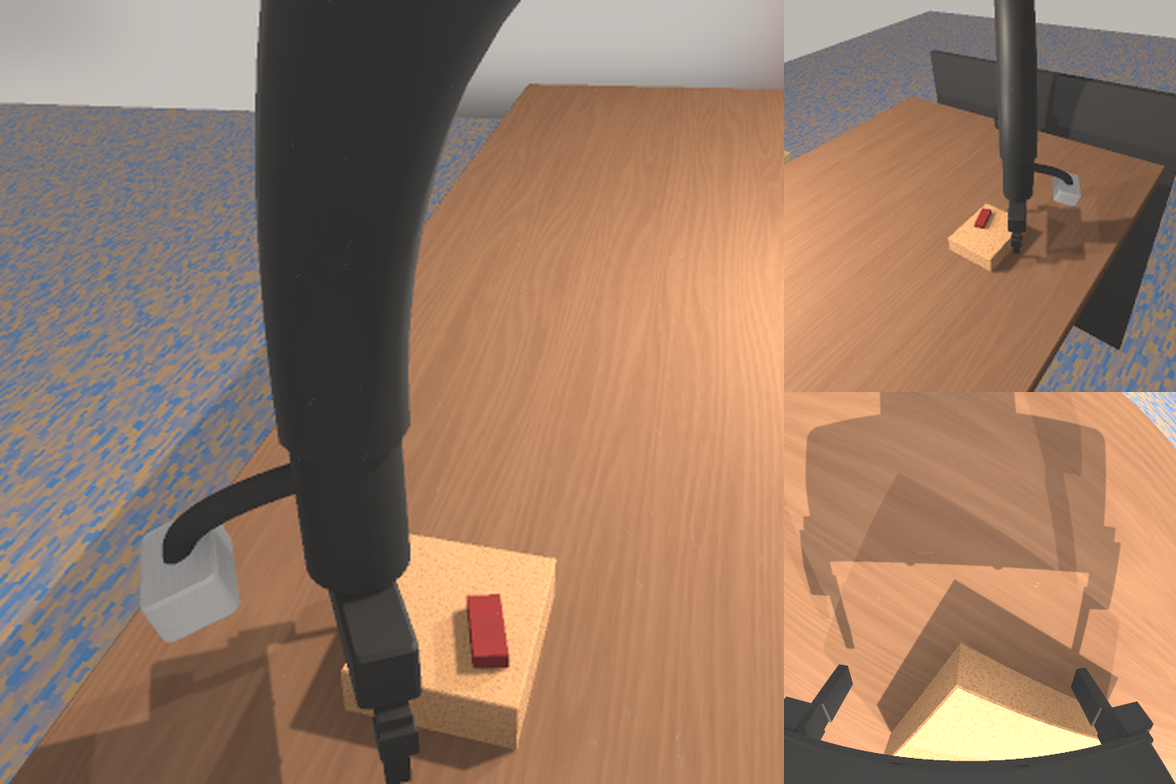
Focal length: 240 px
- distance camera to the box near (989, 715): 9 cm.
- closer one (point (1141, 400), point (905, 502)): Point (905, 502).
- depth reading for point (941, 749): 9 cm.
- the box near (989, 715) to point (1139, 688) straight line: 11 cm.
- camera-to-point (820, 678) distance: 12 cm.
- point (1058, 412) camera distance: 8 cm.
